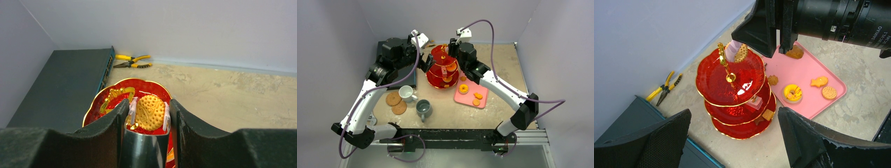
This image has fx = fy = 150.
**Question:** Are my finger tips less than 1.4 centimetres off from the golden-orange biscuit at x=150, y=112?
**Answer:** no

